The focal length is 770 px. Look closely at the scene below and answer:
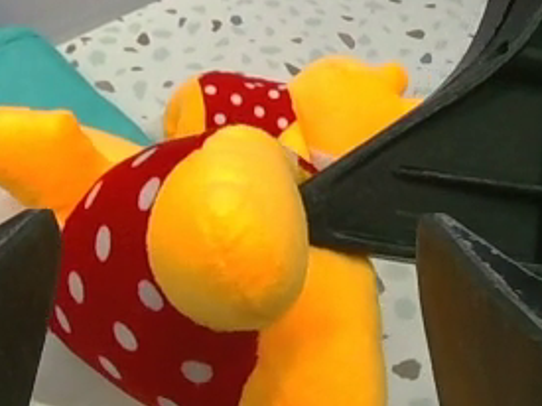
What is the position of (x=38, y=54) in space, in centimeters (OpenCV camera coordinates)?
(-19.2, -12.3, 62.4)

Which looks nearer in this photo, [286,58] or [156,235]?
[156,235]

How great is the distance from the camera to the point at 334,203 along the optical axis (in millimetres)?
211

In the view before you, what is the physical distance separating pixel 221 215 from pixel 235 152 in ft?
0.069

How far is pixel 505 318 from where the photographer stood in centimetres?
9.8

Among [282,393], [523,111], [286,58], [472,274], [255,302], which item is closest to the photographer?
[472,274]

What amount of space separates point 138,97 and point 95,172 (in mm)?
463

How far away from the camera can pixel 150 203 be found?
18.2cm

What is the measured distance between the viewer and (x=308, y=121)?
575mm

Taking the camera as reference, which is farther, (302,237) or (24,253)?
(302,237)

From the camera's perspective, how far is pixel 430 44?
75.3 cm

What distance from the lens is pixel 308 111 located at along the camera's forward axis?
577 mm

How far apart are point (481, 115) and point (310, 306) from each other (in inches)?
2.89

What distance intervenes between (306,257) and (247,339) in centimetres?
3.1

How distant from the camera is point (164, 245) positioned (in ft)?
0.551

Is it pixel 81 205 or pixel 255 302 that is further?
pixel 81 205

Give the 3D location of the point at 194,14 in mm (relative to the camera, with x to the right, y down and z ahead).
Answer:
(-77, -187, 751)

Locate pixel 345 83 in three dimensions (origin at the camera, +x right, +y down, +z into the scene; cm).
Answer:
(5.7, -9.1, 58.1)

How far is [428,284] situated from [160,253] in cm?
5.9

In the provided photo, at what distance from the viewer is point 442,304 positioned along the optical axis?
13.1 cm

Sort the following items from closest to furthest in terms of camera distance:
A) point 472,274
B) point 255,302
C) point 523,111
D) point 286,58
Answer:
point 472,274, point 255,302, point 523,111, point 286,58

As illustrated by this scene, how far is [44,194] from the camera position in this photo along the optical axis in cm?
21.2

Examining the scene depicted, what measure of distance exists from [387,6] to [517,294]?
72.8 centimetres
